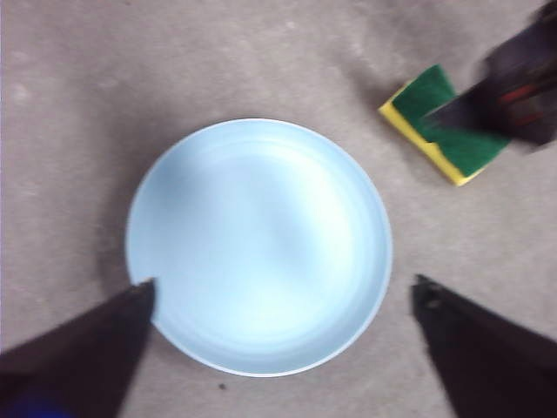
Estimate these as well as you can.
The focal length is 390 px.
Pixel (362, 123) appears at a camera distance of 15.0in.
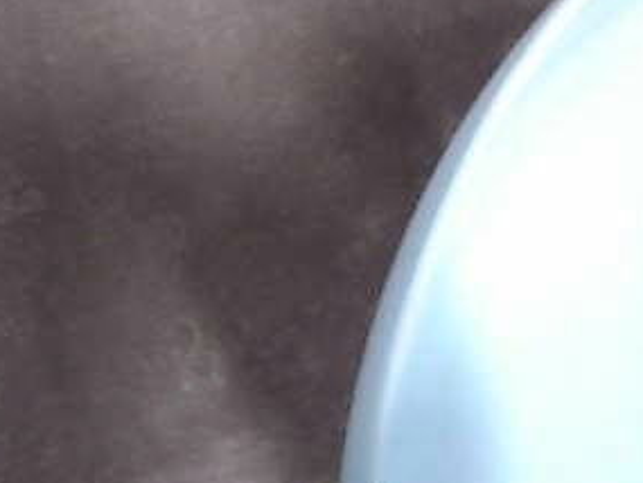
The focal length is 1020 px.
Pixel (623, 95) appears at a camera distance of 6.5in.
